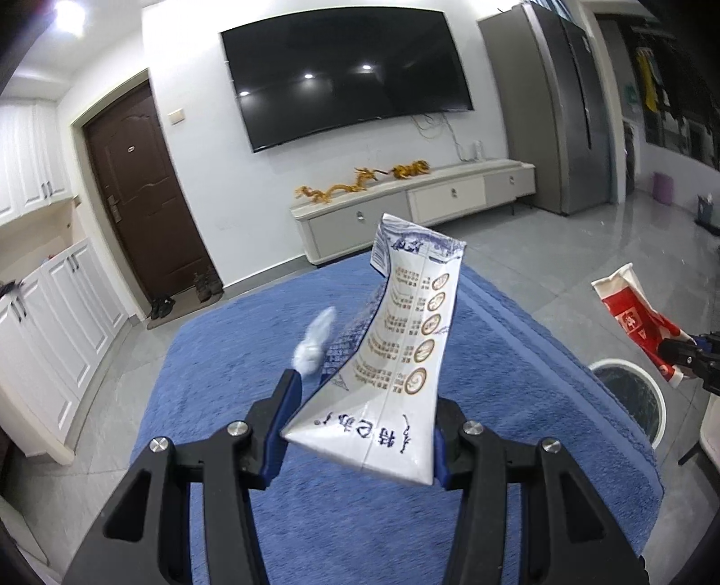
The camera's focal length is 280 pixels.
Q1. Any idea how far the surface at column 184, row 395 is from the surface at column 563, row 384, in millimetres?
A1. 496 mm

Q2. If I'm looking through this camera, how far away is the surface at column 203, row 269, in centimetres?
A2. 210.1 cm

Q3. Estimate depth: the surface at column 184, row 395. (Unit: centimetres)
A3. 34.7 cm

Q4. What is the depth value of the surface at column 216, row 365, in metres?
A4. 0.393 m

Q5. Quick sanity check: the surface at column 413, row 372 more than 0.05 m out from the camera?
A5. yes

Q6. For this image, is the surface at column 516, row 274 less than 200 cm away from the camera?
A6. yes

